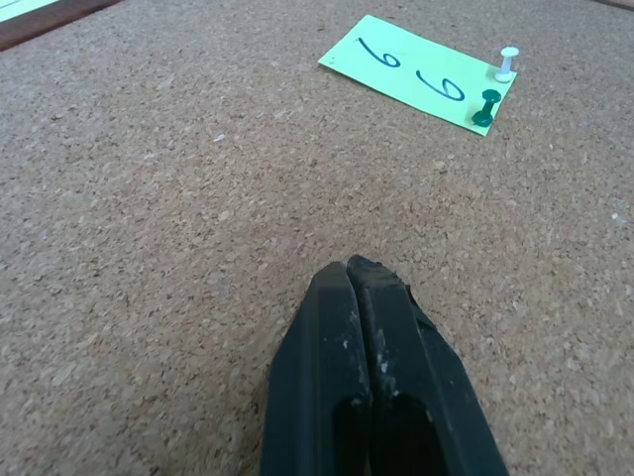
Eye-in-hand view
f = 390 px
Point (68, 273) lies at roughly 10.2 centimeters from the camera.
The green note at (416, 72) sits 17.1 centimeters from the camera.
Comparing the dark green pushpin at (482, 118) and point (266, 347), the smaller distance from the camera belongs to point (266, 347).
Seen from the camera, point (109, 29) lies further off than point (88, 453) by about 10.0 centimeters.
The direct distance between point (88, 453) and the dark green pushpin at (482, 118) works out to 16.1 centimeters.
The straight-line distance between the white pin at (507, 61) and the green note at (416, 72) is 4.0 centimeters.
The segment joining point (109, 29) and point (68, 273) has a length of 13.5 centimeters.
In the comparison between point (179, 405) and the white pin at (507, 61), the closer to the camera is point (179, 405).
